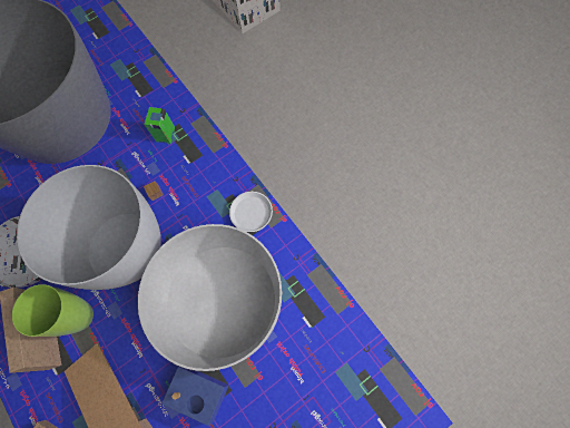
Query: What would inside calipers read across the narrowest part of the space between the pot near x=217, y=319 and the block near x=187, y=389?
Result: Approx. 1.2 centimeters.
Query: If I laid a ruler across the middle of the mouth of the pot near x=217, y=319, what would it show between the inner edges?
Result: Approx. 20.4 centimeters.
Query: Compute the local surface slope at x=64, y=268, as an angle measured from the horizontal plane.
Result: Approx. 81 degrees.
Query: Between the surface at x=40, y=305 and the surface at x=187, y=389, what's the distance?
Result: Approx. 26.2 centimeters.
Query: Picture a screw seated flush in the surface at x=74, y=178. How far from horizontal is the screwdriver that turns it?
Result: Approx. 2 degrees.
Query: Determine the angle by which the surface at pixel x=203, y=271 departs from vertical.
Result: Approx. 90 degrees.
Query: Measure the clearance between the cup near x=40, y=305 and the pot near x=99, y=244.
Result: Approx. 1.0 centimeters.
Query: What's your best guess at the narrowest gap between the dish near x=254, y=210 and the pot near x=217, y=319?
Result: Approx. 2.6 centimeters.
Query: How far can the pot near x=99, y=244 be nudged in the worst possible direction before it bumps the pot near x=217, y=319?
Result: Approx. 0.7 centimeters.
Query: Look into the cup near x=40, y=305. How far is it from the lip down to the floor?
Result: Approx. 10.3 centimeters.
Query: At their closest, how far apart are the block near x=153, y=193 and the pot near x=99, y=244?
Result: Approx. 2.5 centimeters.
